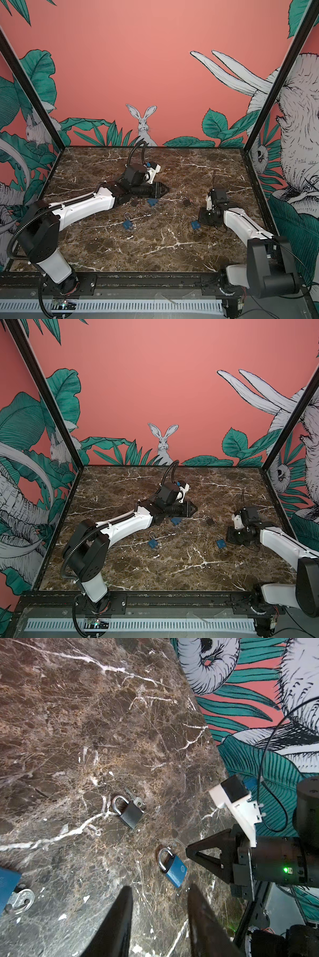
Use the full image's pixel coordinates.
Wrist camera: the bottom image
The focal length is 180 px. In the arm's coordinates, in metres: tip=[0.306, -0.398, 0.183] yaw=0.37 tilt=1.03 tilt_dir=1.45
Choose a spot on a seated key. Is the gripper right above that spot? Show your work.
Seated key: pixel (21, 900)
Where the gripper would land: (69, 883)
Error right in the picture ~ -0.044 m
Error up in the picture ~ -0.013 m
Picture right, in the arm's axes = (cos(yaw), sin(yaw)) = (cos(0.37), sin(0.37)) = (0.932, 0.362)
Picture up, in the arm's axes = (-sin(yaw), cos(yaw)) = (-0.362, 0.932)
Move = error right * picture right + error up * picture up = -0.044 * (0.932, 0.362) + (-0.013) * (-0.362, 0.932) = (-0.036, -0.028) m
Target = tip + move = (0.306, -0.398) + (-0.036, -0.028) = (0.270, -0.426) m
Distance to move = sqrt((-0.036)**2 + (-0.028)**2) = 0.046 m
Lined up (within 0.02 m)? 0.046 >= 0.02, so no
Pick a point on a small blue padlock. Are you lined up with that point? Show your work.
Small blue padlock: pixel (173, 867)
Where the gripper would land: (69, 883)
Error right in the picture ~ 0.155 m
Error up in the picture ~ 0.016 m
Picture right, in the arm's axes = (cos(yaw), sin(yaw)) = (cos(0.37), sin(0.37)) = (0.932, 0.362)
Picture up, in the arm's axes = (-sin(yaw), cos(yaw)) = (-0.362, 0.932)
Move = error right * picture right + error up * picture up = 0.155 * (0.932, 0.362) + 0.016 * (-0.362, 0.932) = (0.139, 0.071) m
Target = tip + move = (0.306, -0.398) + (0.139, 0.071) = (0.445, -0.327) m
Distance to move = sqrt(0.139**2 + 0.071**2) = 0.156 m
Lined up (within 0.02 m)? 0.156 >= 0.02, so no
